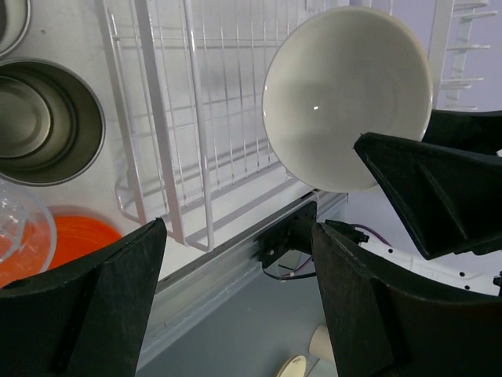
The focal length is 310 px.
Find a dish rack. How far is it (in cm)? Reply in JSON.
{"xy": [168, 51], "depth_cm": 33.8}
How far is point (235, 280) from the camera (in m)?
0.517
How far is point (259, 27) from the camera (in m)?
0.444
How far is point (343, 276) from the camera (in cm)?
9.8
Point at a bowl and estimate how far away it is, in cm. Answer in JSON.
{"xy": [349, 76], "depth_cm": 21.7}
